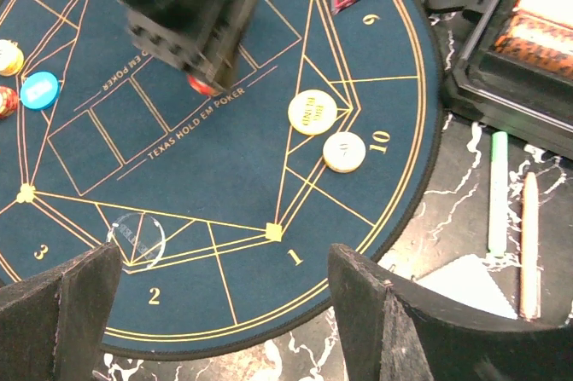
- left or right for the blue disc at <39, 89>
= left
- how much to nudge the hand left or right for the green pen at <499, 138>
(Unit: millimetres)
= right by 266
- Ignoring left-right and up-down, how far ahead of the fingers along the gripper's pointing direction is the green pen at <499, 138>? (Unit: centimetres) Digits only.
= 19.9
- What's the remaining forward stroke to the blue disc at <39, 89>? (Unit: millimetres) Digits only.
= 319
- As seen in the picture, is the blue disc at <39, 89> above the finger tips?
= yes
